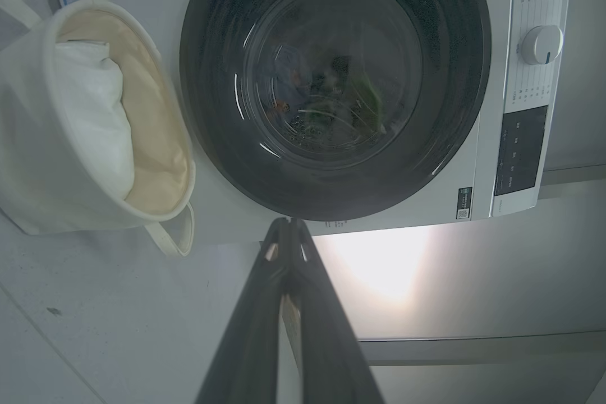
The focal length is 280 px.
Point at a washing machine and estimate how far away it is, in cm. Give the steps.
Location: (367, 104)
Edge pixels: (187, 122), (550, 122)
Size in pixels = 550 − 187 = 363 px
True size ≈ 62.2 cm
Depth = focal length × true size ÷ size in pixels = 280 × 62.2 ÷ 363 = 48.0 cm
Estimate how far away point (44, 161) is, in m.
0.307
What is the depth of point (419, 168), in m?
0.463
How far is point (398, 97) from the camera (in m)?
0.460
